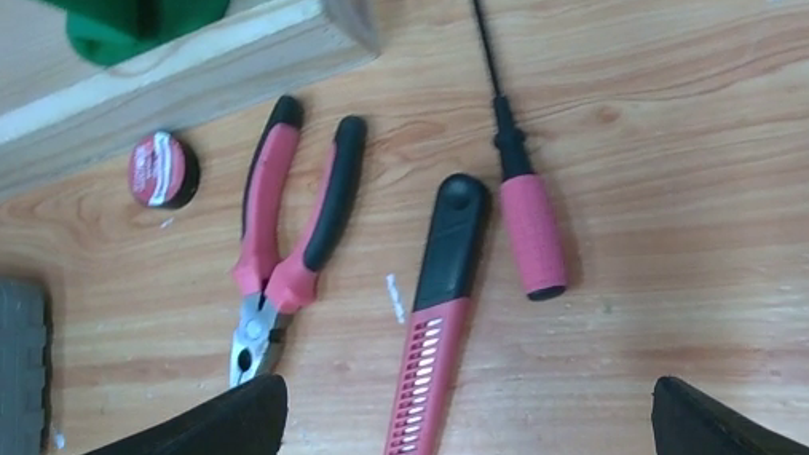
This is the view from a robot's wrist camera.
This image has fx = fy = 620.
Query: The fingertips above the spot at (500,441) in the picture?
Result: Yes.
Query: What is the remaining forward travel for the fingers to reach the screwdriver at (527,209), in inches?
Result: Along the tool axis, the screwdriver at (527,209) sits beyond the tool tip by 5.2 in.
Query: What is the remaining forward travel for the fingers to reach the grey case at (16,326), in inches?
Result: Along the tool axis, the grey case at (16,326) sits beyond the tool tip by 5.9 in.
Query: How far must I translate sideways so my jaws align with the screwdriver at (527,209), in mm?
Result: For the fingers to line up with the screwdriver at (527,209), the hand should shift 22 mm to the right.
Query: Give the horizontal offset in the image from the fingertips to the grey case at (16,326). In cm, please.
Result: The lateral move that lines the hand up with the grey case at (16,326) is 28.1 cm to the left.
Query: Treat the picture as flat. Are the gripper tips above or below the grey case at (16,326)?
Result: In the picture, the gripper tips are below the grey case at (16,326).
